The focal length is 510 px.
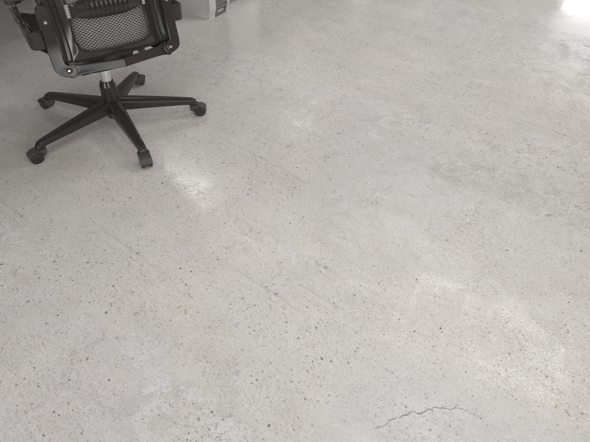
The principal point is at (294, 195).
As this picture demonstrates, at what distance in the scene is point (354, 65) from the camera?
2.89m

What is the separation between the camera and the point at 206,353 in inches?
57.2

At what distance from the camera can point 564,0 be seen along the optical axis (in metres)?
3.84

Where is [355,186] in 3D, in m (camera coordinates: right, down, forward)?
(0.24, -0.03, 2.05)

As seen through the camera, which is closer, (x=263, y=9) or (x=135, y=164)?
(x=135, y=164)

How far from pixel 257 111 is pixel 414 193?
2.89ft

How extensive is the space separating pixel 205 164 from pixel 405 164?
2.78 feet

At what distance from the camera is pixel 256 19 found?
3362 millimetres

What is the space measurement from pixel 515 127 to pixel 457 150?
391mm

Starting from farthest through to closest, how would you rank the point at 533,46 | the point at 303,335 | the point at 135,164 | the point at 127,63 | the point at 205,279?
the point at 533,46 → the point at 135,164 → the point at 127,63 → the point at 205,279 → the point at 303,335

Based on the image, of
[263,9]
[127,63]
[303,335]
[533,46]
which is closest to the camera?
[303,335]

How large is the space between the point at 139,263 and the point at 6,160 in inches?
34.4

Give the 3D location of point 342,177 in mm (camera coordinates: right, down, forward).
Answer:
(195, -72, 2095)

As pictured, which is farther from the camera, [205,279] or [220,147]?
[220,147]

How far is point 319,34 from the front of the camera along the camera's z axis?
320 centimetres

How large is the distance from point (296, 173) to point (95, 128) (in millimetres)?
958

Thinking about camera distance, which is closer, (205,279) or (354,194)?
(205,279)

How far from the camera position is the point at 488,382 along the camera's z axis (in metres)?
1.41

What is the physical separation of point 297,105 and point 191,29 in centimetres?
112

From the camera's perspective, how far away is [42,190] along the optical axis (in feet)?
6.48

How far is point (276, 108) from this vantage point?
98.4 inches

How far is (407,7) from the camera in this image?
3616 mm

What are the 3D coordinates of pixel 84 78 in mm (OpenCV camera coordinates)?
(-1101, -611, 2669)
